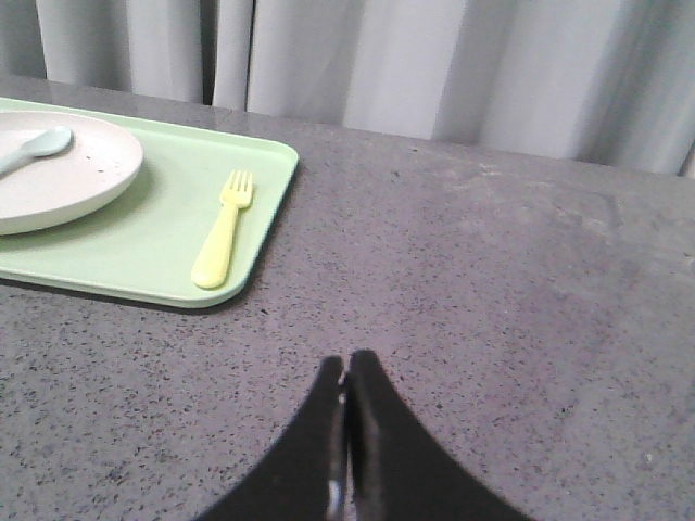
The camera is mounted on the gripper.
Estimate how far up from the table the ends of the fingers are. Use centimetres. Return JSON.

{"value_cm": 14.1}

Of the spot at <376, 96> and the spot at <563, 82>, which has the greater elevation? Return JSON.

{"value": "spot at <563, 82>"}

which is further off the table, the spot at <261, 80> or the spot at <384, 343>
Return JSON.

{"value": "spot at <261, 80>"}

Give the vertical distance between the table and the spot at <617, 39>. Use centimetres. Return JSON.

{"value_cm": 13.7}

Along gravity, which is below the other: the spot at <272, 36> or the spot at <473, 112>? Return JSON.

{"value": "spot at <473, 112>"}

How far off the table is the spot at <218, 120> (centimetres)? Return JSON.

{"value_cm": 0.0}

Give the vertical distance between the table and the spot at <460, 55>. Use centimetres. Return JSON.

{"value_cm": 9.8}

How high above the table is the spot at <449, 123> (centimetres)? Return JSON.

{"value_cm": 1.8}

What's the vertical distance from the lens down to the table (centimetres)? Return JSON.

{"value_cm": 23.0}

